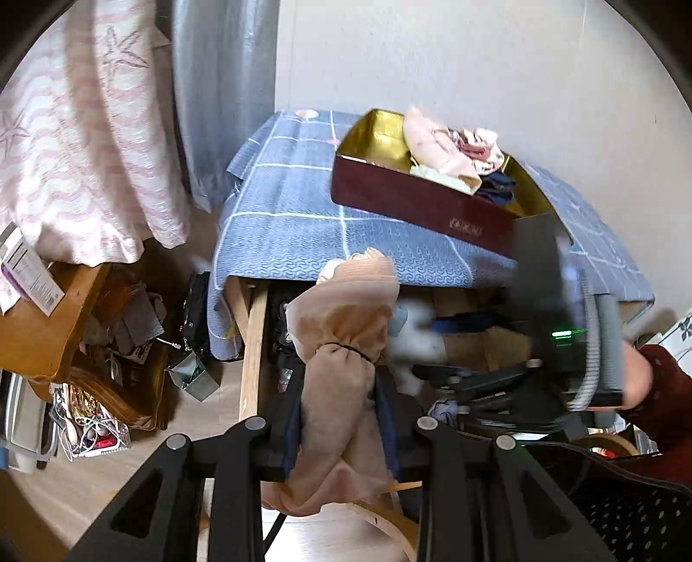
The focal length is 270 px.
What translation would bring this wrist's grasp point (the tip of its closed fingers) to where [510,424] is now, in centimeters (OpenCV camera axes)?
(10.9, 4.4, 0.1)

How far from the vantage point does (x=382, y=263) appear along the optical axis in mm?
123

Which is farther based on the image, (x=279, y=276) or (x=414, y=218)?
(x=414, y=218)

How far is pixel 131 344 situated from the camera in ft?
1.995

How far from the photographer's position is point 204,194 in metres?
0.542

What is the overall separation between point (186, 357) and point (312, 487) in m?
0.773

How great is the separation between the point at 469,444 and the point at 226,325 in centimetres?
23.9

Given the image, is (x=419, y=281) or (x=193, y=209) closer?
(x=419, y=281)

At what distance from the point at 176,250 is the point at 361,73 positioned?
76.3 centimetres

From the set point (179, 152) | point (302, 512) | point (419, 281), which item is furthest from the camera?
point (179, 152)

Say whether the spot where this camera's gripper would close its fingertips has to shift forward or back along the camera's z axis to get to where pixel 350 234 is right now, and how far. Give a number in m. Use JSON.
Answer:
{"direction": "forward", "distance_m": 0.093}

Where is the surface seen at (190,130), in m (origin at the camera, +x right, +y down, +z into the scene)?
(-0.316, -0.358, 0.401)

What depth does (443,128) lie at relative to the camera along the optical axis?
30.5 cm

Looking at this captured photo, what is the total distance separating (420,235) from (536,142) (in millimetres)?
763

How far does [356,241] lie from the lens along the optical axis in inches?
8.62

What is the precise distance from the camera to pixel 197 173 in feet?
1.611

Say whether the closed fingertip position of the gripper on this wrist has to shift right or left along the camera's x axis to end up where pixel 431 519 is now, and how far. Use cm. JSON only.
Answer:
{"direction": "right", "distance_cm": 2.0}

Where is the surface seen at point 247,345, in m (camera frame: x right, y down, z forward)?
(-0.089, 0.041, 0.238)

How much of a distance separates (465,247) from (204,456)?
0.870 ft

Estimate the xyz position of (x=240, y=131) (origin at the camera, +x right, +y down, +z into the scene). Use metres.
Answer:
(-0.241, -0.406, 0.504)

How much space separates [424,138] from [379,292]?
0.987 feet

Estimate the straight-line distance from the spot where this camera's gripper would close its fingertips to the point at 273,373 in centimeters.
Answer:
18.4

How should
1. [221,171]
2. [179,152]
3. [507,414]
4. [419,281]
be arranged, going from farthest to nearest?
[221,171] > [179,152] > [419,281] > [507,414]

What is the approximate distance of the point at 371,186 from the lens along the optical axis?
227 millimetres

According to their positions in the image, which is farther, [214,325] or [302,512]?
[214,325]

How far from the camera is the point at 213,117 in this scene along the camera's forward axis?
0.430 meters

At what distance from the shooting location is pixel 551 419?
0.112 meters
